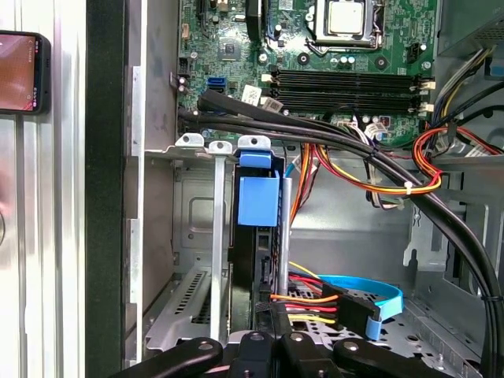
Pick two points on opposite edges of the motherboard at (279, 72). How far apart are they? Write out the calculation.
True span ≈ 24.7 cm
Edge pixels: (177, 72), (431, 72)
Apparent span = 431 - 177 = 254 px
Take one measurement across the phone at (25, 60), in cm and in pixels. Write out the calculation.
True span ≈ 7.9 cm
Edge pixels: (25, 32), (25, 113)
Apparent span = 113 - 32 = 81 px
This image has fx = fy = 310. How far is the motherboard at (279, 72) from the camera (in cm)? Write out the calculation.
Distance = focal length × true span / apparent span = 310 × 24.7 / 254 = 30.1 cm
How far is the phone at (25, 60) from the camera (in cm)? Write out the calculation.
Distance = focal length × true span / apparent span = 310 × 7.9 / 81 = 30.2 cm
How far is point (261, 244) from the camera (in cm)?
17.7
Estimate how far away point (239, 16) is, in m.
0.297
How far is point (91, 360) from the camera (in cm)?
15.8
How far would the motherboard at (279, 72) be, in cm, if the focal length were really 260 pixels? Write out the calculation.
Distance = focal length × true span / apparent span = 260 × 24.7 / 254 = 25.3 cm
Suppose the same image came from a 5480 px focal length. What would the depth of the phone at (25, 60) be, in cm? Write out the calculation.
Distance = focal length × true span / apparent span = 5480 × 7.9 / 81 = 534.5 cm
